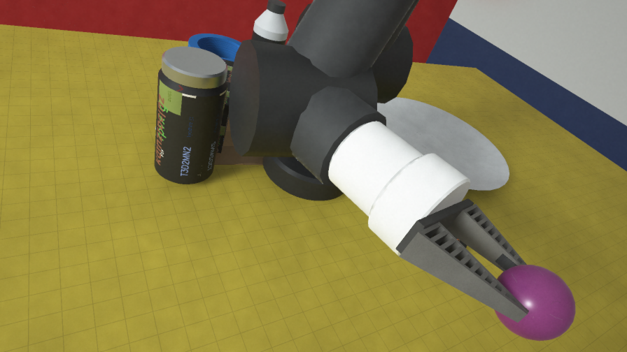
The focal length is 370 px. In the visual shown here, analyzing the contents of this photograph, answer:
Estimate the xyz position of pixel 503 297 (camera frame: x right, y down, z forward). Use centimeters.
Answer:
(10.2, 6.5, 20.0)

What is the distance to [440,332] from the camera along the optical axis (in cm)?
37.0

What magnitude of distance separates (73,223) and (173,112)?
0.446 ft

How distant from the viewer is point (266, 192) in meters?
0.449

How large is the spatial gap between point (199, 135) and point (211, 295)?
0.512 feet

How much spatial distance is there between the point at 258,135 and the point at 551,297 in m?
0.207

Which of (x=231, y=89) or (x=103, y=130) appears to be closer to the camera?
(x=231, y=89)

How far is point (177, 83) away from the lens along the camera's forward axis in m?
0.339

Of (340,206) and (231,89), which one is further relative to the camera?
(340,206)

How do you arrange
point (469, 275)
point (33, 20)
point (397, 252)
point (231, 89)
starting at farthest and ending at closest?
point (33, 20) > point (231, 89) > point (397, 252) > point (469, 275)

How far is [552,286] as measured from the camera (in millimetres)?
204

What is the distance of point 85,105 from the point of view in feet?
1.548

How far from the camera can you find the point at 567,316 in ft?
0.656

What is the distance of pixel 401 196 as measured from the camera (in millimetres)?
231

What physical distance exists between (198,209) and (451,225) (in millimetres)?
257

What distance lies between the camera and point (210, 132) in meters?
0.382

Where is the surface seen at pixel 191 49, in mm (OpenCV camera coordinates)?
(-121, -125, 367)
